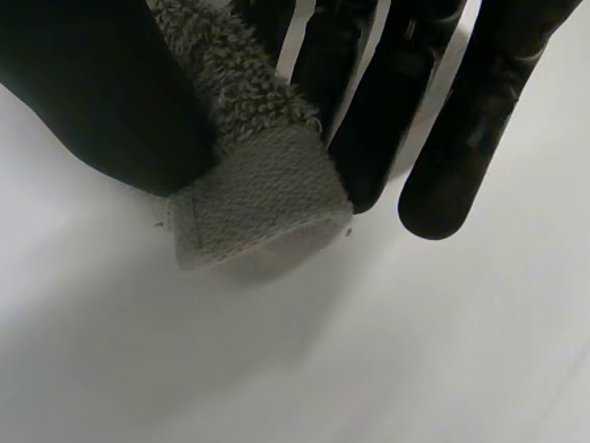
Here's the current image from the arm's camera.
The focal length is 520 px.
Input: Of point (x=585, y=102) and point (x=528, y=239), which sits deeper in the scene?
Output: point (x=585, y=102)
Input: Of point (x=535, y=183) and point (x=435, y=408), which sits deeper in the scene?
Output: point (x=535, y=183)
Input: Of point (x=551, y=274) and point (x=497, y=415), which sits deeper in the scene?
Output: point (x=551, y=274)
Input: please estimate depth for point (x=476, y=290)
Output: approx. 0.276 m
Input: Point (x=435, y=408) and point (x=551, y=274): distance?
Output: approx. 0.114 m
